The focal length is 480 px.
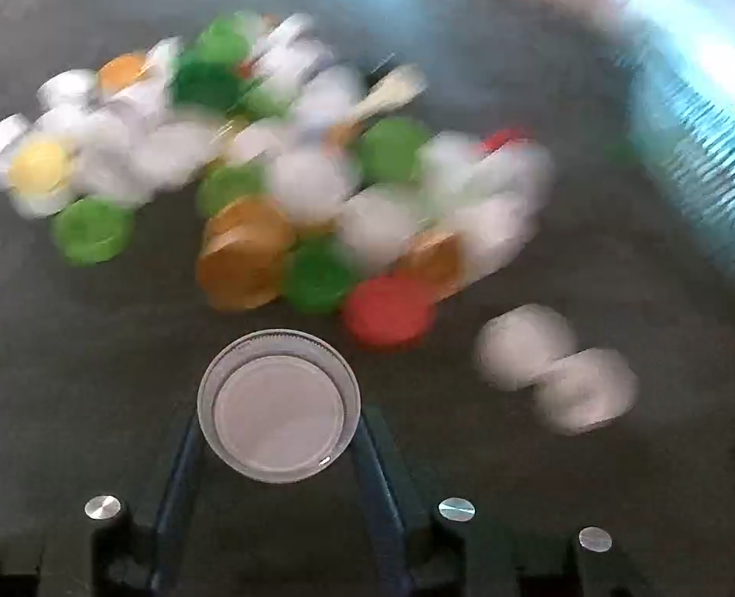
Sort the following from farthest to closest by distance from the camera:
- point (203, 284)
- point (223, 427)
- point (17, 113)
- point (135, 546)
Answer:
point (17, 113) → point (203, 284) → point (223, 427) → point (135, 546)

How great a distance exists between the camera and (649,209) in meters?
0.30

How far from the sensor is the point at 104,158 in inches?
7.29

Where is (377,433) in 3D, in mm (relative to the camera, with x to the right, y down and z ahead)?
(3, 29, 102)

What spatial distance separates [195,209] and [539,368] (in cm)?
15.9

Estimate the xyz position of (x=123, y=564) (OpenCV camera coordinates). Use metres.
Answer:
(-0.037, 0.044, 0.060)

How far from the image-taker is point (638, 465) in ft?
0.57

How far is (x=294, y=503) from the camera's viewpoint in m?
0.14

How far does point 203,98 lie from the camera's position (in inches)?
8.47

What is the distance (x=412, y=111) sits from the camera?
0.28 meters

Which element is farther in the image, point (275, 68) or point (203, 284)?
point (275, 68)

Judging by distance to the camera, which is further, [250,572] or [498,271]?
[498,271]

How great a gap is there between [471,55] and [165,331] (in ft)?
1.15

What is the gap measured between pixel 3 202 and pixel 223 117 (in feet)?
0.39

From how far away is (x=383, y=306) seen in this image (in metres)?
0.17

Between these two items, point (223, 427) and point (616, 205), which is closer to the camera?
point (223, 427)

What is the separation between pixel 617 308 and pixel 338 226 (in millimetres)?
150

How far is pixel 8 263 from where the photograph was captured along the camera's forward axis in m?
0.16

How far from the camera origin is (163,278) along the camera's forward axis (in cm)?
17.0

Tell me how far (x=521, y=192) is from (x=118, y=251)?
0.608ft

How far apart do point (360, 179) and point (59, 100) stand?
0.572 ft

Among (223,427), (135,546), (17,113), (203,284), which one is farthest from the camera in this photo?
(17,113)

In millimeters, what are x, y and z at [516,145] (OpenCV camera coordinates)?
(79, -76, 228)
